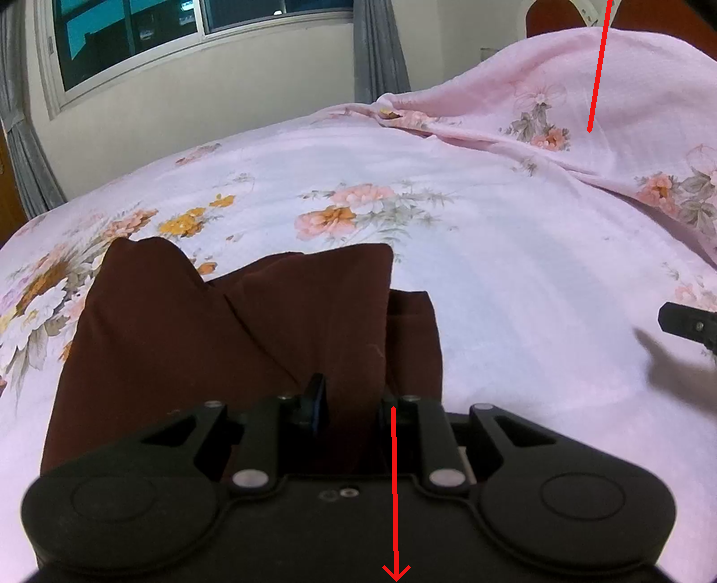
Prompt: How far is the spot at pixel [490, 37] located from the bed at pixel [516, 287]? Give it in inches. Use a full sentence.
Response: A string stretched from the spot at pixel [490, 37] to the bed at pixel [516, 287] would measure 58.8 in.

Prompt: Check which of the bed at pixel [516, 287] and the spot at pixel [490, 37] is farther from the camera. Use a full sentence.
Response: Out of the bed at pixel [516, 287] and the spot at pixel [490, 37], the one further from the camera is the spot at pixel [490, 37].

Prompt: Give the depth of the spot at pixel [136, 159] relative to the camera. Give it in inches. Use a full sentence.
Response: The distance from the camera to the spot at pixel [136, 159] is 51.0 in.

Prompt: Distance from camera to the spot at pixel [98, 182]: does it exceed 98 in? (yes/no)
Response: No

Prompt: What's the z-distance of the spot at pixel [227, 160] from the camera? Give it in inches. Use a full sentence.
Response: The depth of the spot at pixel [227, 160] is 22.2 in.

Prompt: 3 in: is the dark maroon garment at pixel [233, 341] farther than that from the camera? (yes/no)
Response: Yes

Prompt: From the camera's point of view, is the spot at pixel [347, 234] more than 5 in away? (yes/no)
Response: Yes

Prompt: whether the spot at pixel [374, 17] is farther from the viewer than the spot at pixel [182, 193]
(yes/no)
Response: Yes

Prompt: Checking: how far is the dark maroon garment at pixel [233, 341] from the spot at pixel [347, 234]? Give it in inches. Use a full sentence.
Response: From the dark maroon garment at pixel [233, 341] to the spot at pixel [347, 234] it is 5.8 in.

